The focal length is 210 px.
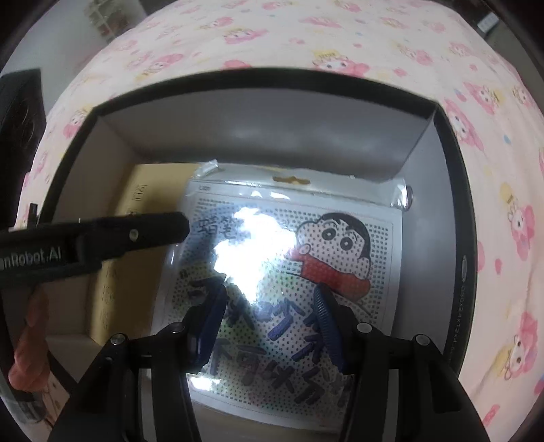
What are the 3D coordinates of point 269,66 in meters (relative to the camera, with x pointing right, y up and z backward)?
(0.001, 0.232, -0.225)

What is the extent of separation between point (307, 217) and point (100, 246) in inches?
4.77

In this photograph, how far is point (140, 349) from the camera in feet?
0.210

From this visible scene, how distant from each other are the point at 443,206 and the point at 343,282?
77mm

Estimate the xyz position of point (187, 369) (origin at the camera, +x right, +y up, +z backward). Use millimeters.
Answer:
(-31, -52, -63)

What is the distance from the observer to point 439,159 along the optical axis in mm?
87

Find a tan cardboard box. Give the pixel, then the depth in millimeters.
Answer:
(142, 190), 188 millimeters

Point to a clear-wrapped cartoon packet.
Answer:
(343, 258)

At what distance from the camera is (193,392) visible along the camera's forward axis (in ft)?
0.376

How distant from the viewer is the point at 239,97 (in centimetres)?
12.1

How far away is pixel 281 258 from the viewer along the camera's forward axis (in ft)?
0.437

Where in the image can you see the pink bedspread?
(374,37)

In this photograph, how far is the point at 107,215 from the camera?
188 millimetres

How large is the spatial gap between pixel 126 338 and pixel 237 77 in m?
0.154

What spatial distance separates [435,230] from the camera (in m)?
0.092

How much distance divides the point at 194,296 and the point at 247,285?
0.039 m

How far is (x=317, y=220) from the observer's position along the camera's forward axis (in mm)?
135

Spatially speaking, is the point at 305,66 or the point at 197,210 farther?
the point at 305,66

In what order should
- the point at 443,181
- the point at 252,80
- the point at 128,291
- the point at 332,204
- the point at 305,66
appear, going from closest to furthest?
the point at 443,181 → the point at 252,80 → the point at 332,204 → the point at 128,291 → the point at 305,66

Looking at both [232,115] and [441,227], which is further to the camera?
[232,115]
